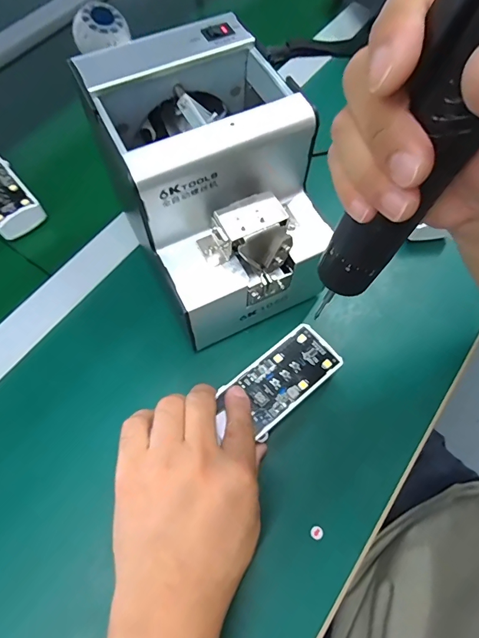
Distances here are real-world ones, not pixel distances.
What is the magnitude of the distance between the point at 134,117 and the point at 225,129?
0.09m

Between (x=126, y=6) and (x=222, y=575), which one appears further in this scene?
(x=126, y=6)

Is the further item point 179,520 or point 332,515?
point 332,515

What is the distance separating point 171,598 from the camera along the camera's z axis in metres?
0.20

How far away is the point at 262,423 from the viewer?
0.948ft

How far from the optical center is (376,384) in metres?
0.32

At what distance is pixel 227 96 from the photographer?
1.012 feet

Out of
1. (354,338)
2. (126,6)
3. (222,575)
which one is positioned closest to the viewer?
(222,575)

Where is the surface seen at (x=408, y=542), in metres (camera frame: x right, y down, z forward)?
(0.155, 0.204, 0.370)

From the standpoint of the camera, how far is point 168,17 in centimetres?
110.4

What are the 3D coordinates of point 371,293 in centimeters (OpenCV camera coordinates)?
(11.9, -2.3, 36.1)

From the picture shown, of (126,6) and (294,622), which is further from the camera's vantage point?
(126,6)

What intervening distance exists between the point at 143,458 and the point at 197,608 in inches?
3.02

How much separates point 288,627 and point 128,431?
0.552ft

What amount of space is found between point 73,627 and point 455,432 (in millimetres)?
1052

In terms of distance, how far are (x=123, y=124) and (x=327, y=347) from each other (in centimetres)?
22.4

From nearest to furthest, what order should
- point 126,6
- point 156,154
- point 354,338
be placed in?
point 156,154 → point 354,338 → point 126,6

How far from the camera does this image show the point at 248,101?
0.31m

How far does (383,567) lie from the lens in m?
0.37

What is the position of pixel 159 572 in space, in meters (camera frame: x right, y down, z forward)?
(-0.040, 0.127, 0.202)

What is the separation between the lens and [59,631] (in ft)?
0.86

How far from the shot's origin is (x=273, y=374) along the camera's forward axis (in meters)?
0.30

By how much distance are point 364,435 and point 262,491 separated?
0.288ft
